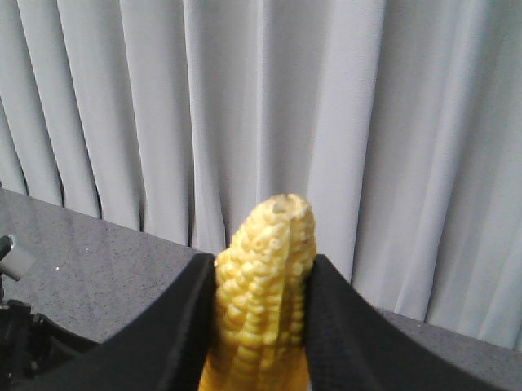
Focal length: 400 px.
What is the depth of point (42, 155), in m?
0.978
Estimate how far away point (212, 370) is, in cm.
10.0
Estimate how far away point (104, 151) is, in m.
0.863
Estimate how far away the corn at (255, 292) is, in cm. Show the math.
Real size ~ 2.0 cm
Edges: (216, 290), (303, 295)
Size in the image = sqrt((303 - 216)**2 + (295 - 290)**2) = 87 px
Distance = focal length * real size / size in the image = 400 * 2.0 / 87 = 9.2 cm
